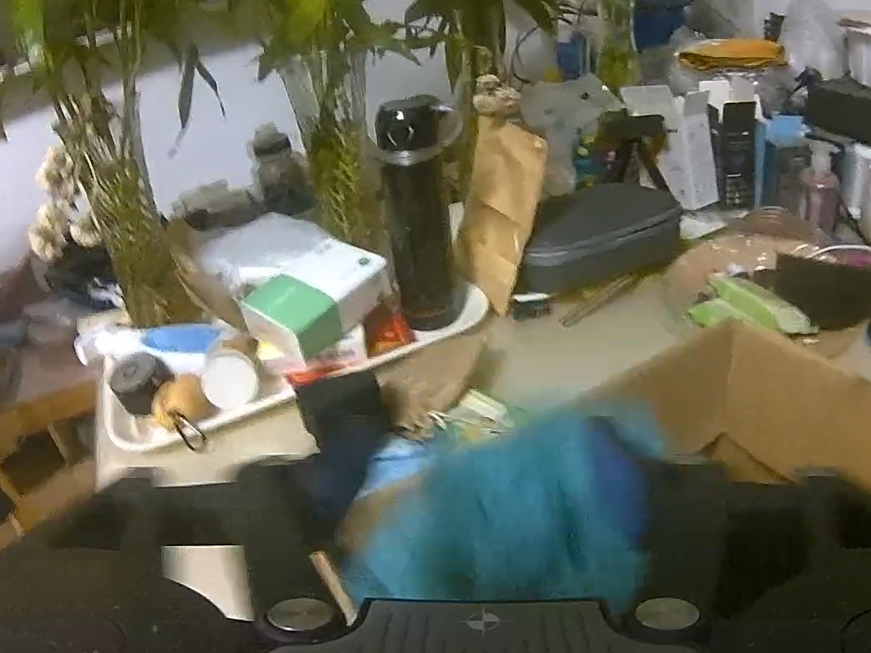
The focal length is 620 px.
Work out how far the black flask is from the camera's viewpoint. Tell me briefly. 56.4 centimeters from the camera.
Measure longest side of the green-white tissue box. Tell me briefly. Estimated 14.4 centimeters.
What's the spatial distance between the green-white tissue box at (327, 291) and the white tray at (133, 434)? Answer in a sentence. The distance is about 24.7 centimeters.
